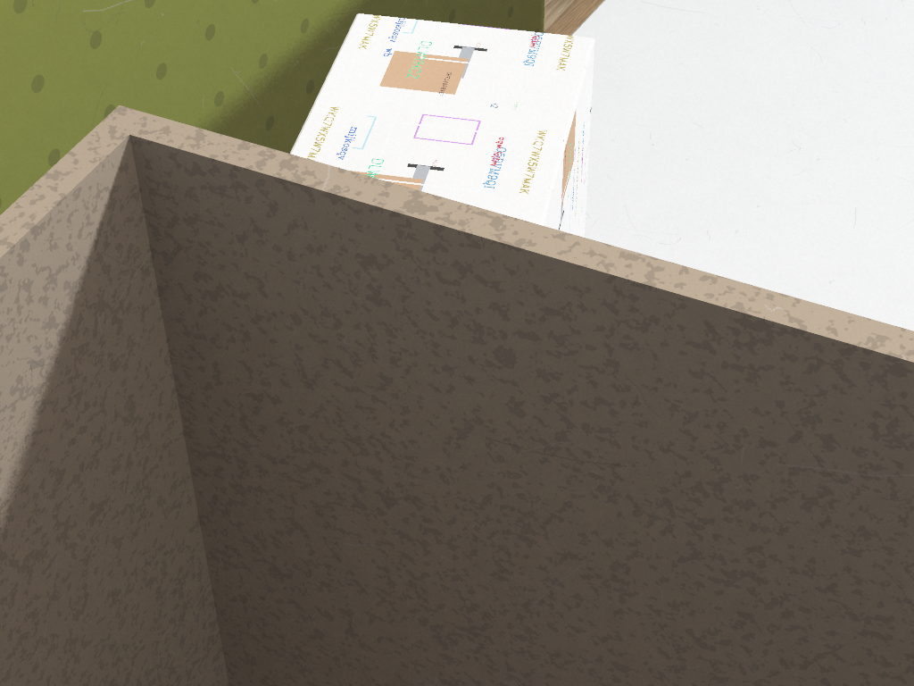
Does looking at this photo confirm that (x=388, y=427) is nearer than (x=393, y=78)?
Yes

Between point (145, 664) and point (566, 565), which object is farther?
point (145, 664)

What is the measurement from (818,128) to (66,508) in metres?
0.448

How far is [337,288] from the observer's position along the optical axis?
1.111 feet

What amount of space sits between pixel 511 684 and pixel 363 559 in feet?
0.159

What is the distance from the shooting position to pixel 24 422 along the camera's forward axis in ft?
1.088

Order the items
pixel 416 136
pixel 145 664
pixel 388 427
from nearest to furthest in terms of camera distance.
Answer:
pixel 388 427 → pixel 416 136 → pixel 145 664

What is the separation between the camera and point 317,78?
3.754 ft

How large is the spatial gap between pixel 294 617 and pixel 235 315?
10.4 centimetres

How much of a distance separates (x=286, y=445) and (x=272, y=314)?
41 millimetres

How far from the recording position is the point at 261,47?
106.7 centimetres

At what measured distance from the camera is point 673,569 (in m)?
0.348

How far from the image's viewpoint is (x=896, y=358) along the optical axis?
0.937 ft

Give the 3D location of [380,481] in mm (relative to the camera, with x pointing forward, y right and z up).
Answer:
(374, -17, -32)

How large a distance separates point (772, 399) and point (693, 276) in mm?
28

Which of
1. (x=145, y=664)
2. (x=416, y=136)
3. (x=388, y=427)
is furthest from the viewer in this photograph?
(x=145, y=664)

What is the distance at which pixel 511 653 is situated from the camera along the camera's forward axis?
0.395 metres

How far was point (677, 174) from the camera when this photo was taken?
687mm

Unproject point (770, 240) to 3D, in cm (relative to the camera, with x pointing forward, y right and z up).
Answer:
(65.4, 12.6, 4.1)

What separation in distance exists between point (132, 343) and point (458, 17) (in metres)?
0.984

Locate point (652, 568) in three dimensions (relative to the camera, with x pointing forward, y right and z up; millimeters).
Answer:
(351, 42, -48)

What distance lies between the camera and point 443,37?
1.372 feet

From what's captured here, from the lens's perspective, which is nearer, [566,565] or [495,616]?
[566,565]
